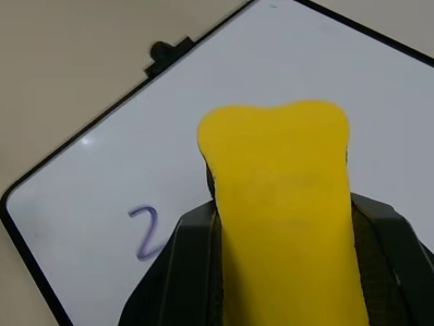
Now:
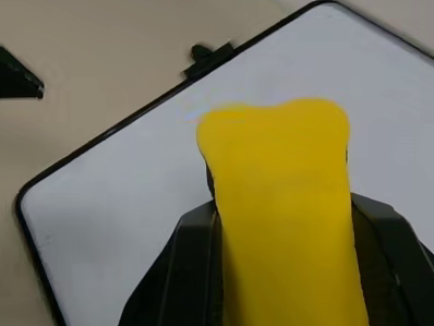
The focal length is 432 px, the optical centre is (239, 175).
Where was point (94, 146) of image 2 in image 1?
[69, 147]
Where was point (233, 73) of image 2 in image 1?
[193, 67]
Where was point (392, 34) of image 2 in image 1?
[333, 18]
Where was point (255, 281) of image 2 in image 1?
moved
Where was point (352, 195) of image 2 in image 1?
on the gripper
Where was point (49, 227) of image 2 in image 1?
[35, 225]
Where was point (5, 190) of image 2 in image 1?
out of view
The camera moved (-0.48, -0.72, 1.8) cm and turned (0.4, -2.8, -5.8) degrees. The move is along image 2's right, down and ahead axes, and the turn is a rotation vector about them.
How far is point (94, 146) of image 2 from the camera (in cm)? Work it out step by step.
Same point in image 1: (69, 147)
Lens distortion: small
Without the rotation = (69, 147) rotated by (-0.4, 2.8, 5.8) degrees = (96, 135)
Parallax in y = 135 - 146 = -11 px
Pixels from centre = 135 - 175 = -40 px
Depth = (focal length * move down - pixels from centre * move ahead) / parallax = (432 * (-0.72) - (-40) * 1.8) / (-11) = (-311.04 - (-72)) / (-11) = -239.04 / (-11) = 21.7 cm
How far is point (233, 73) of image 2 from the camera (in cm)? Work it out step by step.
Same point in image 1: (193, 67)
Lens distortion: small
Without the rotation = (193, 67) rotated by (-0.4, 2.8, 5.8) degrees = (225, 68)
Parallax in x = 225 - 233 = -8 px, too small to triangulate
Depth by eye ≈ 21.7 cm
